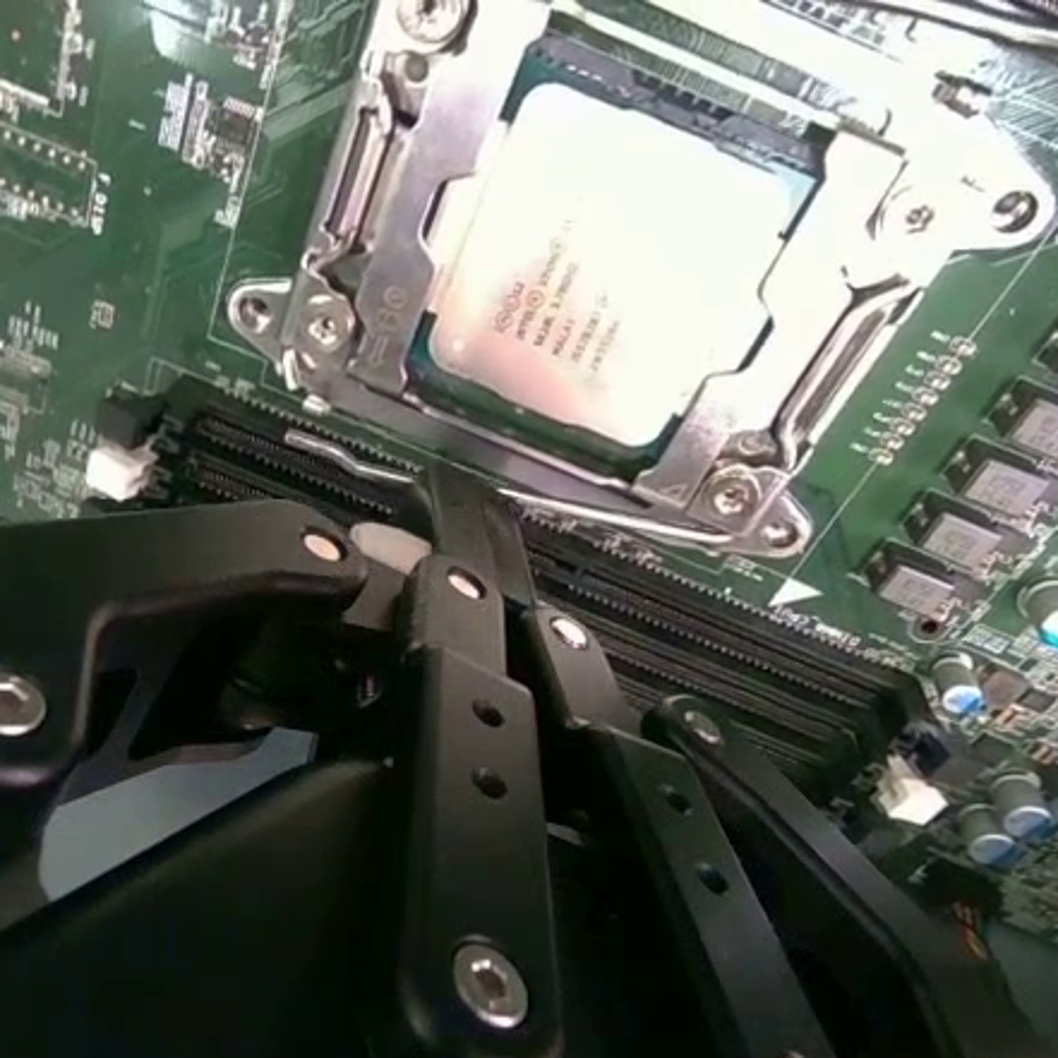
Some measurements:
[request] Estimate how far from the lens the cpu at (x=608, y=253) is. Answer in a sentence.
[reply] The range from the camera to the cpu at (x=608, y=253) is 5.2 inches.
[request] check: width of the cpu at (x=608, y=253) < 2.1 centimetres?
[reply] No
